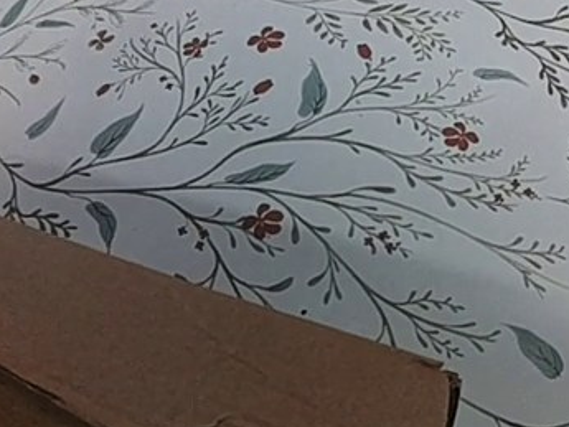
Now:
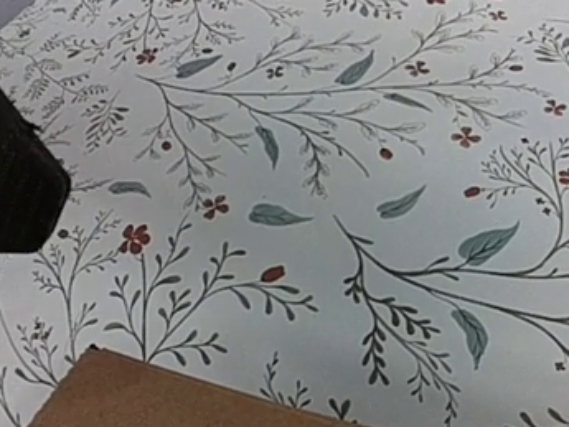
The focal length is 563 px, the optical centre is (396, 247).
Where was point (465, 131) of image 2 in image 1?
[101, 34]
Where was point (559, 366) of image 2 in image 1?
[182, 231]
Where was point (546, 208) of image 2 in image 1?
[169, 83]
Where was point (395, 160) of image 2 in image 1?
[41, 83]
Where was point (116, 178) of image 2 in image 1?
out of view
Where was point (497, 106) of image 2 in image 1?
[132, 1]
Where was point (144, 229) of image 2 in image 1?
out of view
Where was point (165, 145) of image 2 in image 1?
out of view
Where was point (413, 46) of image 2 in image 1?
out of view
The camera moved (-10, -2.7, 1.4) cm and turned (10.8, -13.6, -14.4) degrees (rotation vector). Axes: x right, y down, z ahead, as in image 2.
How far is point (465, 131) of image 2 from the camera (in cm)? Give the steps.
Match in image 1: (101, 34)
Lens distortion: too large to triangulate
Estimated depth ~ 28.8 cm
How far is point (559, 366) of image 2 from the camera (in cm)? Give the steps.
Match in image 1: (182, 231)
Lens distortion: too large to triangulate
Estimated depth ~ 21.5 cm
